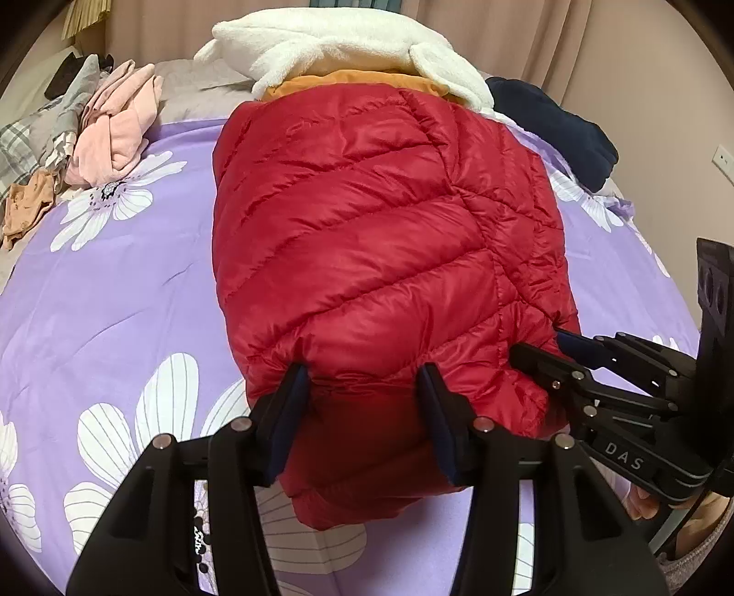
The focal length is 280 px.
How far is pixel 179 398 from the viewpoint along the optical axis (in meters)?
0.152

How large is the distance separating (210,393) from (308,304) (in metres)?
0.114

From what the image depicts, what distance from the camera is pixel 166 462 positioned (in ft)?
0.175

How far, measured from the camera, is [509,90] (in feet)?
1.338

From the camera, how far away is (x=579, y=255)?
316 mm

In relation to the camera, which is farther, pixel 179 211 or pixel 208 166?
pixel 208 166

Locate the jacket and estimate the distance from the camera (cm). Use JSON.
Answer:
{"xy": [376, 220], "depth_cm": 11.7}

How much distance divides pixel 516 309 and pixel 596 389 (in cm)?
6.4

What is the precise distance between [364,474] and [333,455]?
0.051 feet

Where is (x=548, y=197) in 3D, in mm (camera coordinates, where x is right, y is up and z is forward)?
(126, 72, 158)

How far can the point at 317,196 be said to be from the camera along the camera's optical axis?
117 millimetres

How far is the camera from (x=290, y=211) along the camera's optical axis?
0.117 meters

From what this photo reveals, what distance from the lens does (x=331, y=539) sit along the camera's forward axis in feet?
0.386

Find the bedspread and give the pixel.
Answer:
(114,298)

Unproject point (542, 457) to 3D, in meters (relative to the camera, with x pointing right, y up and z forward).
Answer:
(0.052, -0.047, 0.063)

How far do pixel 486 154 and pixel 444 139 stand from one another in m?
0.031

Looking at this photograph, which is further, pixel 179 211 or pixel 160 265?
pixel 179 211

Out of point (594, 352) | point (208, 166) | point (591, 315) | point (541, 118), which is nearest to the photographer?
point (594, 352)

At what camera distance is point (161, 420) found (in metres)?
0.140
